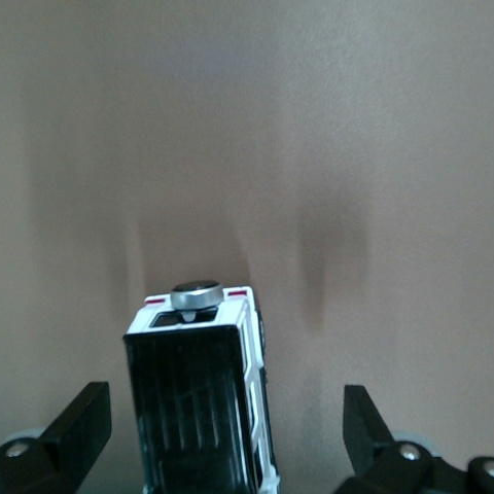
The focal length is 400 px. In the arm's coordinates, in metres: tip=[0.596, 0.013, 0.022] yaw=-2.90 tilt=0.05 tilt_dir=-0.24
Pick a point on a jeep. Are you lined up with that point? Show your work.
Jeep: pixel (198, 402)
Going straight down, the gripper lands at: (230, 393)
Gap right in the picture ≈ -0.009 m
Gap up in the picture ≈ 0.010 m (measured in the arm's xy plane; from this camera angle, the point appears below the landing spot)
Picture right, in the arm's axes = (cos(yaw), sin(yaw)) = (cos(-2.90), sin(-2.90)) = (-0.971, -0.239)
Picture up, in the arm's axes = (-sin(yaw), cos(yaw)) = (0.239, -0.971)
Move = gap right * picture right + gap up * picture up = -0.009 * (-0.971, -0.239) + 0.010 * (0.239, -0.971) = (0.011, -0.008) m
New position = tip + move = (0.596, 0.013) + (0.011, -0.008) = (0.607, 0.005) m
Distance to move = sqrt(0.011^2 + (-0.008)^2) = 0.014 m
Lined up (within 0.02 m)? 0.014 < 0.02, so yes
